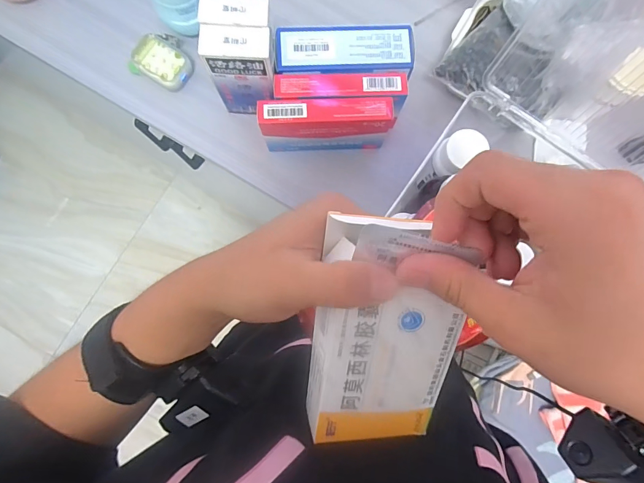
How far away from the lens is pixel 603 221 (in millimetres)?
115

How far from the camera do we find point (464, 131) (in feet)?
1.137

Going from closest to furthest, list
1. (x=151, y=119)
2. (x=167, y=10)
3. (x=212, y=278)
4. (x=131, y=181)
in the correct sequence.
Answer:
1. (x=212, y=278)
2. (x=167, y=10)
3. (x=151, y=119)
4. (x=131, y=181)

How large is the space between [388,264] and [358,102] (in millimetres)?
260

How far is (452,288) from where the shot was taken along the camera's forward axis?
15.9 centimetres

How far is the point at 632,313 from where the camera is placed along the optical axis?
4.61 inches

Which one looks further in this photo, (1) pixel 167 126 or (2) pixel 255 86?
(1) pixel 167 126

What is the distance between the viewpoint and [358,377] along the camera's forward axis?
198 mm

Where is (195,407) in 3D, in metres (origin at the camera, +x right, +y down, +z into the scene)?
(-0.082, 0.109, 0.240)

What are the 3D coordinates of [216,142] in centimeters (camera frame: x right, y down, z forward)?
(-13.2, -12.6, 47.2)

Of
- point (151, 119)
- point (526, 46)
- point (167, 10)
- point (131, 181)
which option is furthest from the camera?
point (131, 181)

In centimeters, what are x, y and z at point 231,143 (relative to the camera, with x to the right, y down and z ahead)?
(-11.3, -12.4, 47.2)

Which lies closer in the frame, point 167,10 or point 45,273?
point 167,10

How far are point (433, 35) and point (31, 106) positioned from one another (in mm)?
1548

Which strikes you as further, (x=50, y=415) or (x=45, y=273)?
(x=45, y=273)

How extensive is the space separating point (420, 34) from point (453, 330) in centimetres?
43.5

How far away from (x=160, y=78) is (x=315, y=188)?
224 mm

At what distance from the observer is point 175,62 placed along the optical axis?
44.6 cm

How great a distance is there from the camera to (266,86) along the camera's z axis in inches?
15.72

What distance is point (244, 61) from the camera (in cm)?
36.5

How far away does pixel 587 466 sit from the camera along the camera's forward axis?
18.1cm

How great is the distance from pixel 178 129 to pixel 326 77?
20.5 cm

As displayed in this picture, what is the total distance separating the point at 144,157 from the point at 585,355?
1.447 meters
